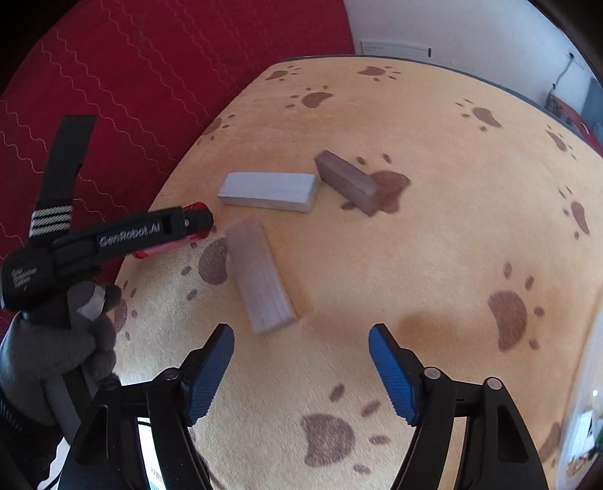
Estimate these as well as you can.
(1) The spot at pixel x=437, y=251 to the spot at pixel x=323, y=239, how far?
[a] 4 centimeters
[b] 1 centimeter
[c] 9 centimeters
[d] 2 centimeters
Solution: c
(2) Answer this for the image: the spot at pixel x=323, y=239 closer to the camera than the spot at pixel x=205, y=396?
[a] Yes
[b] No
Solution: b
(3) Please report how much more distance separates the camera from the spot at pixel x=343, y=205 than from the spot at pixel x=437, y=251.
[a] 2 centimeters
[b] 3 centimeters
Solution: b
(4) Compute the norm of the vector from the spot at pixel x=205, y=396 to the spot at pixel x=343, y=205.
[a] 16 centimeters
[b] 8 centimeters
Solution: a
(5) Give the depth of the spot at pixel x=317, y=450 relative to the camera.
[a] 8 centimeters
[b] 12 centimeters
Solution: b
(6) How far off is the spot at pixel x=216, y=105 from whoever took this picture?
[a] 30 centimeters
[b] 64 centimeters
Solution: a
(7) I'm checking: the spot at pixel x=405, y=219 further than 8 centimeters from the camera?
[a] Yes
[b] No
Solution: a
